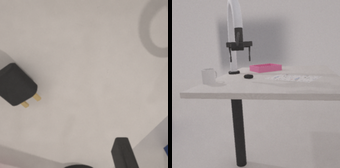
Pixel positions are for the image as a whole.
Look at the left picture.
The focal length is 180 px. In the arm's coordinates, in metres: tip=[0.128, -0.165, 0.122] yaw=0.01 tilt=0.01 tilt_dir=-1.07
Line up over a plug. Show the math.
Plug: pixel (14, 85)
Going straight down, the gripper lands at: (48, 65)
Gap right in the image ≈ -0.040 m
Gap up in the image ≈ -0.014 m
Image right, in the arm's axes = (cos(yaw), sin(yaw)) = (cos(0.01), sin(0.01)) = (1.000, 0.010)
Image up, in the arm's axes = (-sin(yaw), cos(yaw)) = (-0.010, 1.000)
Move = gap right · image right + gap up · image up = -0.040 · (1.000, 0.010) + (-0.014) · (-0.010, 1.000) = (-0.040, -0.014) m
Goal = tip + move = (0.128, -0.165) + (-0.040, -0.014) = (0.088, -0.179) m
Length of the move = √((-0.040)² + (-0.014)²) = 0.042 m
Lined up to begin with (within 0.02 m)? 0.042 ≥ 0.02, so no
